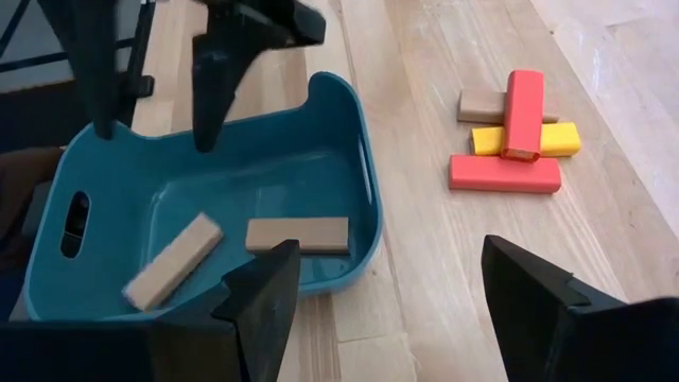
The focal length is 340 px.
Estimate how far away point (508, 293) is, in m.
0.08
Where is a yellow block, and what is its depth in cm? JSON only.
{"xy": [559, 142], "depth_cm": 25.2}
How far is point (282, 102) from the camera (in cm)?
32.8
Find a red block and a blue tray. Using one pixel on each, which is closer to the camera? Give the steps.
Red block: pixel (524, 97), depth ≈ 25.7 cm
Blue tray: pixel (289, 169), depth ≈ 29.0 cm
Depths: 25.7 < 29.0
Closer to the camera: red block
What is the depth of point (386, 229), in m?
0.26
